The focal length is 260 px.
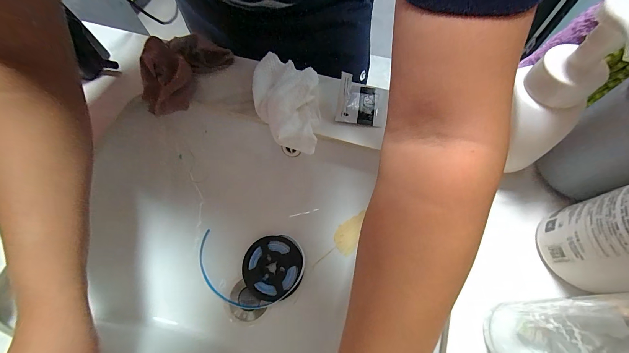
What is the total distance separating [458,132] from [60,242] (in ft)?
1.102

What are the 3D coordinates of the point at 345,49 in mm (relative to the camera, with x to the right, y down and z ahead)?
(63, -256, 530)

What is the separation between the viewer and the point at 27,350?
20.4cm

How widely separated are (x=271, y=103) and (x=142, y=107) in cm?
21.3

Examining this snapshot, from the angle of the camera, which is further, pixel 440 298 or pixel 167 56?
pixel 167 56

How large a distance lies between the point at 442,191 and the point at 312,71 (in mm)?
248

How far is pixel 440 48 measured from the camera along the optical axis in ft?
0.529

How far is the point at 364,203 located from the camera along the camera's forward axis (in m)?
0.387

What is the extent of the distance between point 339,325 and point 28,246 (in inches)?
13.18

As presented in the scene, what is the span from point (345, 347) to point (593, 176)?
27.3 centimetres

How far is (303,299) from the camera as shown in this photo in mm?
389

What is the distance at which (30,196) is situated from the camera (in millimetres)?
228

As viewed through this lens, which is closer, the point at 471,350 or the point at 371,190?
the point at 471,350

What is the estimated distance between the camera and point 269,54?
0.366m

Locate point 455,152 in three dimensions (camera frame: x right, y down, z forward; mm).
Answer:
(92, -16, 173)

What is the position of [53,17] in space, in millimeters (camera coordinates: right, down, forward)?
(-252, -153, 255)

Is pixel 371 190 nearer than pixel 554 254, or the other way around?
pixel 554 254

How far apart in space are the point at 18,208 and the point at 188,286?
0.223 metres

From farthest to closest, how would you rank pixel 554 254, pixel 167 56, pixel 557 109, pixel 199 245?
pixel 199 245 > pixel 167 56 > pixel 554 254 > pixel 557 109

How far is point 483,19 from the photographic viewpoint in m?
0.146

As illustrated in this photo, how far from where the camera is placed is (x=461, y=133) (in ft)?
0.565

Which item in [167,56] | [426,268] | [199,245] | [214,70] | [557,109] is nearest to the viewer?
[426,268]

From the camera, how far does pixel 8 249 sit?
22.2 centimetres
